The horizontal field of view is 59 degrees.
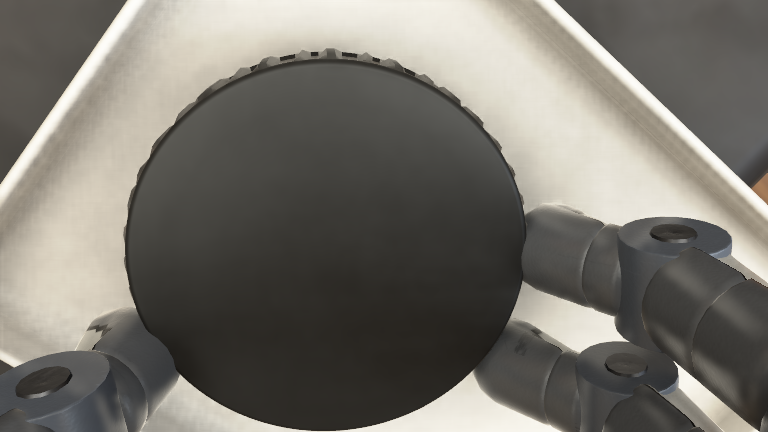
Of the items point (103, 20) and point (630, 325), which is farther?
point (103, 20)

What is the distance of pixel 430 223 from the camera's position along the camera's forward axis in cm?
11.4

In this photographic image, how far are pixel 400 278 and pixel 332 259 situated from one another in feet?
0.04

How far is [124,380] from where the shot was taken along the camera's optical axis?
0.11 m

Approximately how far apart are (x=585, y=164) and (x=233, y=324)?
0.08 metres

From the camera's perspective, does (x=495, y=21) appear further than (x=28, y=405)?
Yes

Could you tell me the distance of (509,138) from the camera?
13.9 centimetres

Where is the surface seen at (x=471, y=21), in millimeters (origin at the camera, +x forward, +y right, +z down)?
(131, 17, -38)

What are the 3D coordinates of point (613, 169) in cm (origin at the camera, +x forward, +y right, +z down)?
(14.3, 4.8, -1.0)

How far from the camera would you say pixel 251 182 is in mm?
109

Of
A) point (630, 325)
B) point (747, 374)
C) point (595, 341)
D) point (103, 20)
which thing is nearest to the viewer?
point (747, 374)

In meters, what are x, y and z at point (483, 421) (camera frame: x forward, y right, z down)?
(0.162, 0.024, 0.049)

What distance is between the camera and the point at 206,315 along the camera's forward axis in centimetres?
11.6

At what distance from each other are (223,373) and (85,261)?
1.74 inches

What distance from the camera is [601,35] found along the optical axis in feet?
0.45

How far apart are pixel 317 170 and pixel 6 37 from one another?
68 millimetres

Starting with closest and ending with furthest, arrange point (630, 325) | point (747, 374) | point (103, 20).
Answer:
point (747, 374)
point (630, 325)
point (103, 20)

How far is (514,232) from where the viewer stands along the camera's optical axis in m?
0.12

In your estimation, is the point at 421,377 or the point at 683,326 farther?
the point at 421,377

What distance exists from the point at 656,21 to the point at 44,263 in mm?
134

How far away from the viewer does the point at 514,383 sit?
12.0cm

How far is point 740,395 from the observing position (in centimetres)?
8.0

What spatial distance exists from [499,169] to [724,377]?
0.152 ft
